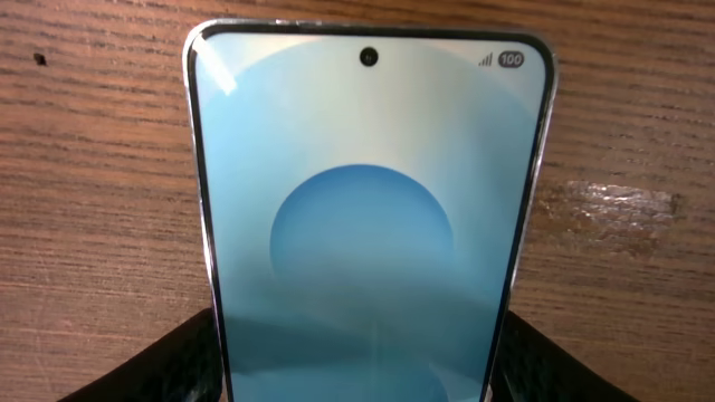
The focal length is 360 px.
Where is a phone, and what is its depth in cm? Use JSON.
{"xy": [369, 126], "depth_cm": 7.1}
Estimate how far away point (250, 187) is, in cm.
7.5
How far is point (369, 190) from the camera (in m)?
0.08
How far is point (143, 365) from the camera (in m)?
0.06
